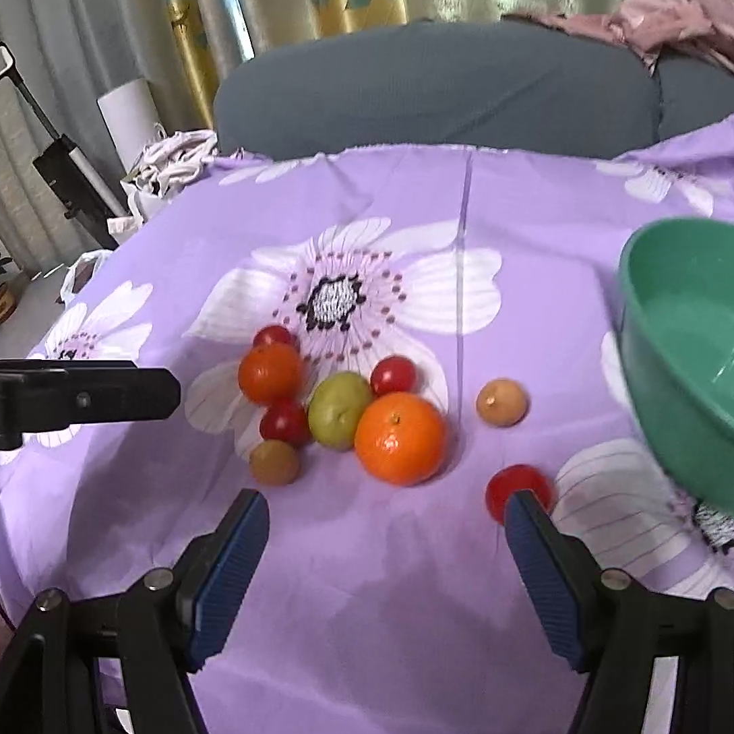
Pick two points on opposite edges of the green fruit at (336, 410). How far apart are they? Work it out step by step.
Real size ≈ 4.3 cm
Edge pixels: (322, 444), (353, 372)
Size in pixels = √((353 - 322)² + (444 - 372)²) = 78 px
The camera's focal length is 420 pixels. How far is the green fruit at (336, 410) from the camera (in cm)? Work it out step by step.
Depth = focal length × real size / size in pixels = 420 × 4.3 / 78 = 23.2 cm
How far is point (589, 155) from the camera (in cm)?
48.3
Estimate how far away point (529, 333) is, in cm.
23.9
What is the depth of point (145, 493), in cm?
20.2
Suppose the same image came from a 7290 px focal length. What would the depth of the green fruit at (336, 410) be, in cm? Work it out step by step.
Depth = focal length × real size / size in pixels = 7290 × 4.3 / 78 = 401.9 cm
